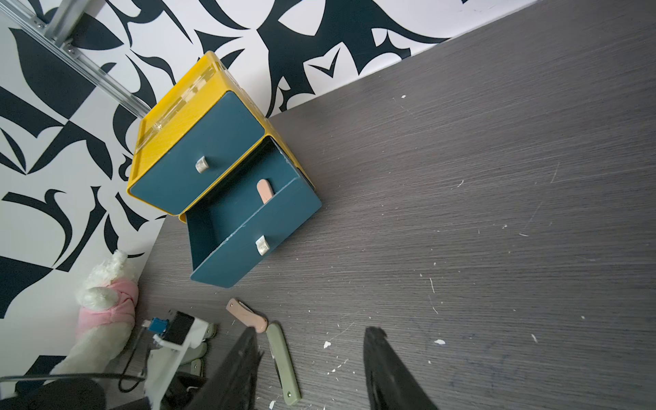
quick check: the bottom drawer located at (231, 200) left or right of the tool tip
left
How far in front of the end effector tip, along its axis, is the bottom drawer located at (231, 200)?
300 mm
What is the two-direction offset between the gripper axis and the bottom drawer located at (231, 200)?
152 mm left; 81 mm down
